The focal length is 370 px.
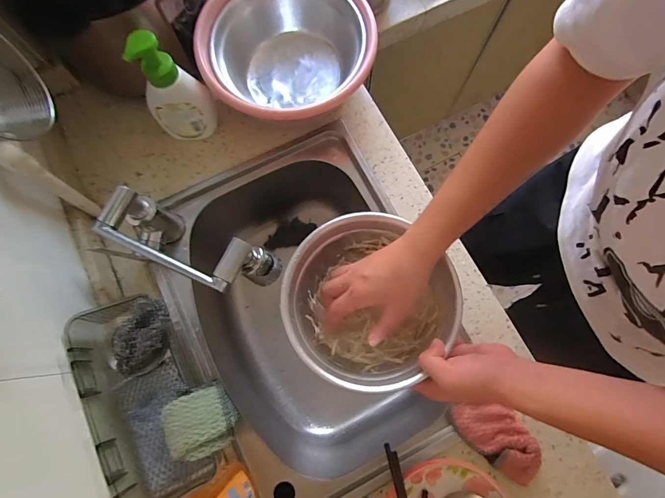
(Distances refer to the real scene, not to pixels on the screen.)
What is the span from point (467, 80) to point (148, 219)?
3.931ft

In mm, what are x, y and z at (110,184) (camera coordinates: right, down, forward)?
(-385, -112, 641)

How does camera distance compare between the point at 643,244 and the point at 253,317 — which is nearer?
the point at 643,244

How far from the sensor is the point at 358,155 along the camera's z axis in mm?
659

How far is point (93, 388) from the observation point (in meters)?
0.44

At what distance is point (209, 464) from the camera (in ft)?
1.51

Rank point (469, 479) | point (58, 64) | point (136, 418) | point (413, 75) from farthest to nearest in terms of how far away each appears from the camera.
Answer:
point (413, 75) → point (58, 64) → point (469, 479) → point (136, 418)

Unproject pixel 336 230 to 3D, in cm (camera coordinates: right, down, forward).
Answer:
(0.5, -2.4, 48.3)

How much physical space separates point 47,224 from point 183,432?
0.36 m

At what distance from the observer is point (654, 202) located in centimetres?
29.4

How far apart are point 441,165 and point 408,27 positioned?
764mm

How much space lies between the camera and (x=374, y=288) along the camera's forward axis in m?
0.41

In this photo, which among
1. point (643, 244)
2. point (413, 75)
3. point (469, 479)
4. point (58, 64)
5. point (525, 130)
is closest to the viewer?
point (643, 244)

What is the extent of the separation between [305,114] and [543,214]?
0.40 metres

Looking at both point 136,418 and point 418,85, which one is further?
point 418,85

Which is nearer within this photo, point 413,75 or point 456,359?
point 456,359

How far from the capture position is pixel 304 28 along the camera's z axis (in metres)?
0.69

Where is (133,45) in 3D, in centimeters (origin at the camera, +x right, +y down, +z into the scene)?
(-26.0, -26.6, 48.2)

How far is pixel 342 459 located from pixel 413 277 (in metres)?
0.42

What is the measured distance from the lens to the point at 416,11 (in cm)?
72.8

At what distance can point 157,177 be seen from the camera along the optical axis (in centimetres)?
64.7

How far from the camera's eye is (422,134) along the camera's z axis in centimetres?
148.0

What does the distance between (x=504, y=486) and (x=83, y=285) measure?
67.3cm
